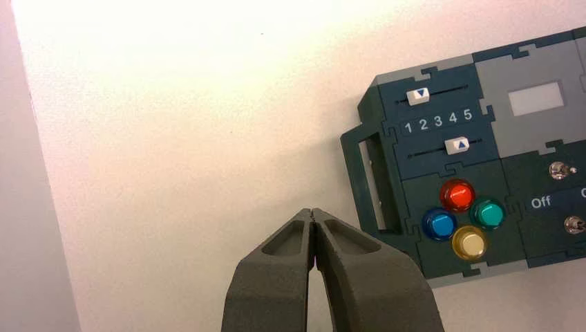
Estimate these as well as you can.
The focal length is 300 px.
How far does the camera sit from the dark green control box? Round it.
29 centimetres.
